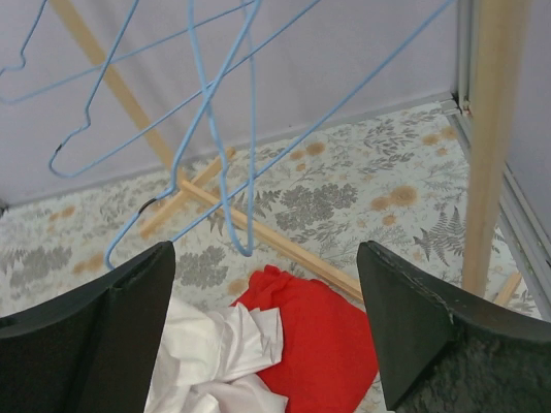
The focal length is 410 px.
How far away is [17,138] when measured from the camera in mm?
916

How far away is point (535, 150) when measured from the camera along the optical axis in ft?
1.94

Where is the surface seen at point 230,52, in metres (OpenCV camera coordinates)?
(-0.082, -0.282, 0.730)

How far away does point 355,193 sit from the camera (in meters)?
0.73

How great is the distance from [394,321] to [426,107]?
2.596ft

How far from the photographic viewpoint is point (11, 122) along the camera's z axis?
880 millimetres

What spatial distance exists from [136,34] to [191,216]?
0.36 meters

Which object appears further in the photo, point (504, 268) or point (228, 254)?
point (228, 254)

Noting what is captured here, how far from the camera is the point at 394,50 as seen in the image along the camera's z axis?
30.51 inches

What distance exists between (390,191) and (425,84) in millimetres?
279

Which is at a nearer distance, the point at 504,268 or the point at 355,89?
the point at 504,268

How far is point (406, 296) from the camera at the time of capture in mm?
100

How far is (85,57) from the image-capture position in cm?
76.8

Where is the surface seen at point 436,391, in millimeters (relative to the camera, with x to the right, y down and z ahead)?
(33, 38, 82)

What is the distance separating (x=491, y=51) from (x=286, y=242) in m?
0.50

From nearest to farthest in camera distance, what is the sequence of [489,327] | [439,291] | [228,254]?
1. [489,327]
2. [439,291]
3. [228,254]

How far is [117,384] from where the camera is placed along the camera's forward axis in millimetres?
94
